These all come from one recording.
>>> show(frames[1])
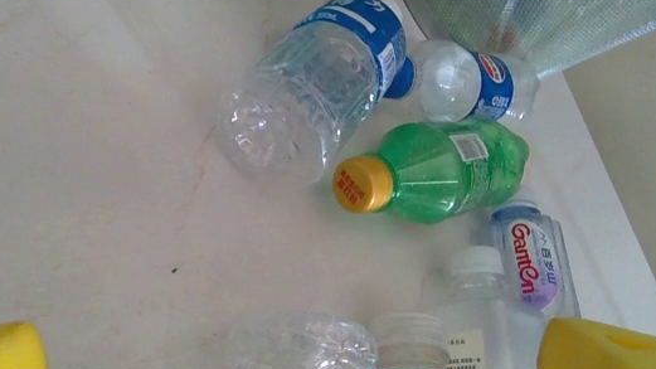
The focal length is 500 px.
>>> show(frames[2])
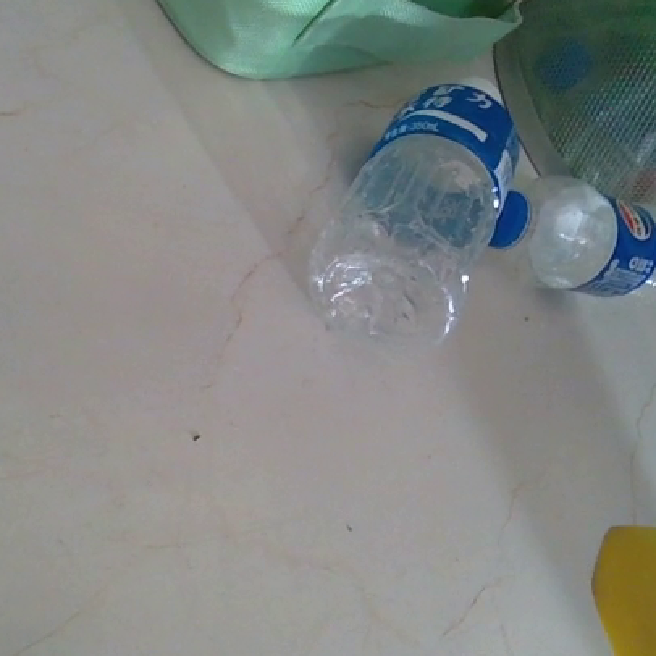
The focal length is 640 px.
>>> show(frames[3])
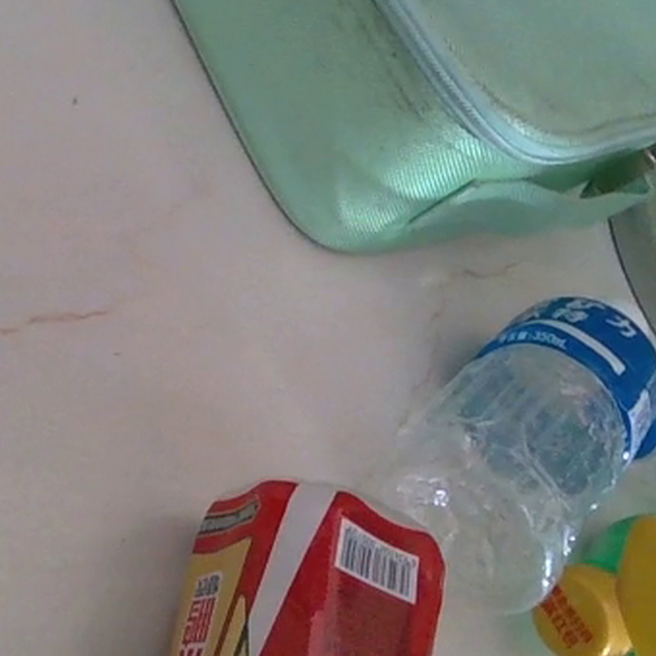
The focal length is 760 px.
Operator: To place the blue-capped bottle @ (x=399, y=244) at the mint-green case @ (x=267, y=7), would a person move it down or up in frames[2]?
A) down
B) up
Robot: B
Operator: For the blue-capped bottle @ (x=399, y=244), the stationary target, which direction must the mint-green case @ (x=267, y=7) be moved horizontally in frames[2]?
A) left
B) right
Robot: B
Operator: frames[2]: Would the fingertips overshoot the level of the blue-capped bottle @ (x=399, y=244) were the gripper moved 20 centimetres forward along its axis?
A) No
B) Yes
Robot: B
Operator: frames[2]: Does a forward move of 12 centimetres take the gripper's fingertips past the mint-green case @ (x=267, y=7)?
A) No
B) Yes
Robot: A
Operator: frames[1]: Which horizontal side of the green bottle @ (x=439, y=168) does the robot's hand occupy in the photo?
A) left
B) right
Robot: A
